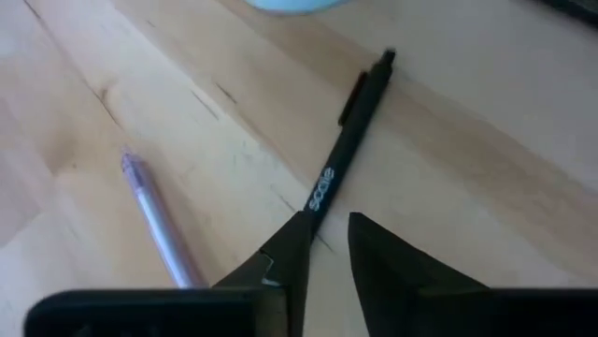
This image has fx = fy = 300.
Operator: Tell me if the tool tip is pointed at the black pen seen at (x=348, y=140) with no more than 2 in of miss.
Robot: Yes.
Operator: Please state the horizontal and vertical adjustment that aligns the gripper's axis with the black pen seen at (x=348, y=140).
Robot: In the gripper frame, pointing the fingers straight at the black pen seen at (x=348, y=140) calls for a shift of 1.1 cm right and 2.2 cm up.
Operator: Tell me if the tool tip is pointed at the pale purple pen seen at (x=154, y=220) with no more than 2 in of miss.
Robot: No.
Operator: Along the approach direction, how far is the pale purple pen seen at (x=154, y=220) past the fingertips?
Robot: In the gripper's forward direction, the gap from the tips to the pale purple pen seen at (x=154, y=220) measures 3.1 cm.
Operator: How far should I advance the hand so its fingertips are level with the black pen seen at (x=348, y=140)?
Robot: Only counting the approach direction, the black pen seen at (x=348, y=140) is forward of the fingertip plane by 3.7 cm.
